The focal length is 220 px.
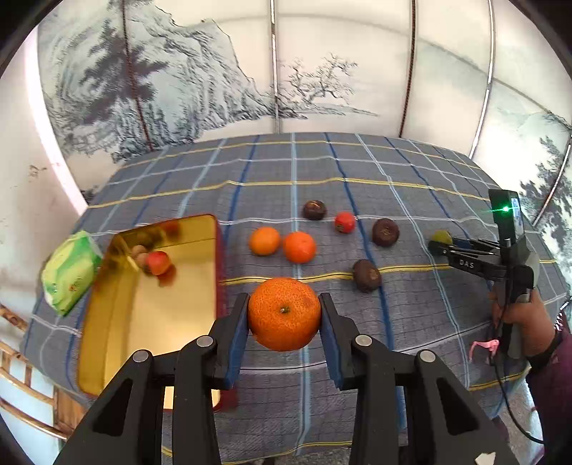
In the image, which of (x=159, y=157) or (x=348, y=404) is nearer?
(x=348, y=404)

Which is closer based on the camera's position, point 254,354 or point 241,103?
point 254,354

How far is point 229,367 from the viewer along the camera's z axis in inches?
2.61

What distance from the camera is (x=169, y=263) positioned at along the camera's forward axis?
0.896ft

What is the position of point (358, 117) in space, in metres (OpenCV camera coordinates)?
(0.273, -0.465, 0.688)

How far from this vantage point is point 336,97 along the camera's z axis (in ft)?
2.10

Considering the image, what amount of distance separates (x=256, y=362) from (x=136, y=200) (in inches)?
16.77

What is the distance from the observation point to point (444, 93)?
1.836ft

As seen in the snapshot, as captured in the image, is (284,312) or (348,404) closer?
(284,312)

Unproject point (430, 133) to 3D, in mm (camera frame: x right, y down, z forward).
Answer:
(620, -464, 699)

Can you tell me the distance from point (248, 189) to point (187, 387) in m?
0.38

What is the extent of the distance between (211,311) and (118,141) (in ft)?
2.72

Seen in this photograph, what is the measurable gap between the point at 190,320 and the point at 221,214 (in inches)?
7.33

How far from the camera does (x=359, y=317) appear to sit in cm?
22.7

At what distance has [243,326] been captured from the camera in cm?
9.4

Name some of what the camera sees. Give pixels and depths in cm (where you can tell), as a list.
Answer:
- orange tangerine (284, 314): 9.7 cm
- small red fruit (158, 262): 25.7 cm
- open gold tin (143, 322): 22.1 cm
- red tomato (345, 222): 30.3 cm
- green packet (70, 274)
- plaid tablecloth (322, 179): 42.1 cm

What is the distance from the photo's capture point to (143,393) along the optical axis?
0.149 feet

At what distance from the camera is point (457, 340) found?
0.19m
